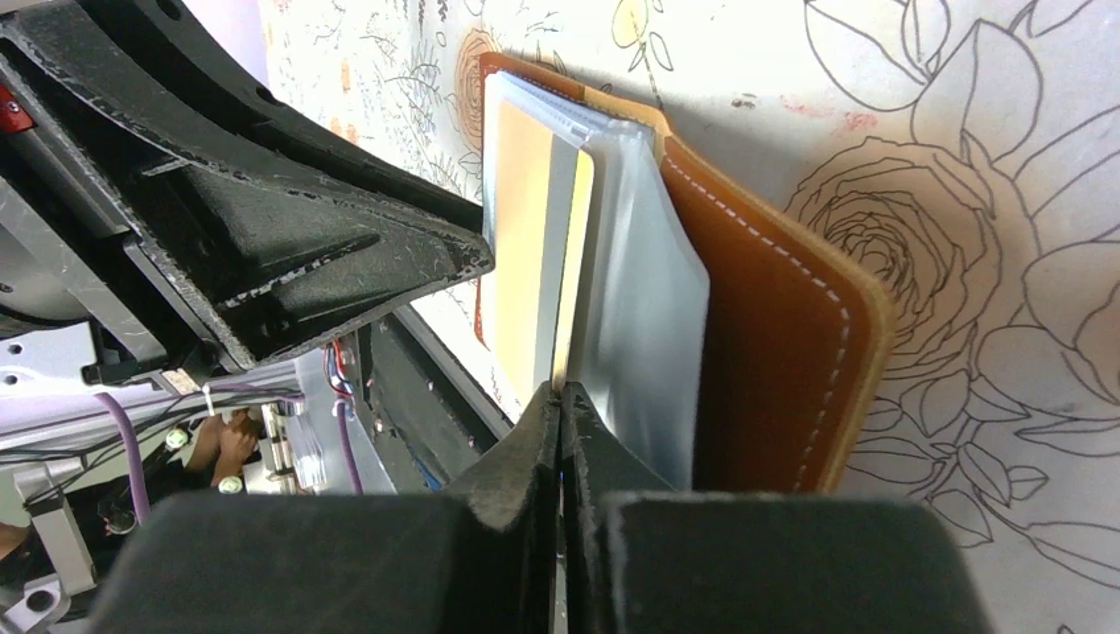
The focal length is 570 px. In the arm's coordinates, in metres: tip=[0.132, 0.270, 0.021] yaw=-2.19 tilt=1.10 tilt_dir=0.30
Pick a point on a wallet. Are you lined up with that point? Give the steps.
Wallet: pixel (799, 330)
Spot straight below the gripper: (611, 380)
Gap right in the image ≈ 0.062 m
Gap up in the image ≈ 0.033 m
Image right, in the arm's axes = (cos(yaw), sin(yaw)) = (cos(-2.19), sin(-2.19)) = (-0.580, -0.814)
Image up, in the arm's axes = (-sin(yaw), cos(yaw)) = (0.814, -0.580)
Move = gap right × image right + gap up × image up = 0.062 × (-0.580, -0.814) + 0.033 × (0.814, -0.580) = (-0.009, -0.070) m
New position = tip + move = (0.132, 0.270) + (-0.009, -0.070) = (0.123, 0.200) m
Length of the move = √((-0.009)² + (-0.070)²) = 0.071 m
Lined up (within 0.02 m)? 0.071 ≥ 0.02, so no
